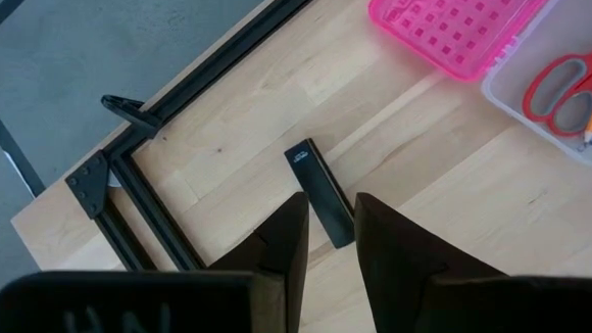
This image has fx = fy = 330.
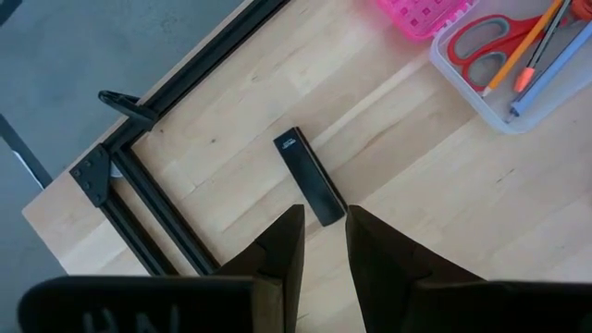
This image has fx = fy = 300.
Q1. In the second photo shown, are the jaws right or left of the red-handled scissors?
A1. left

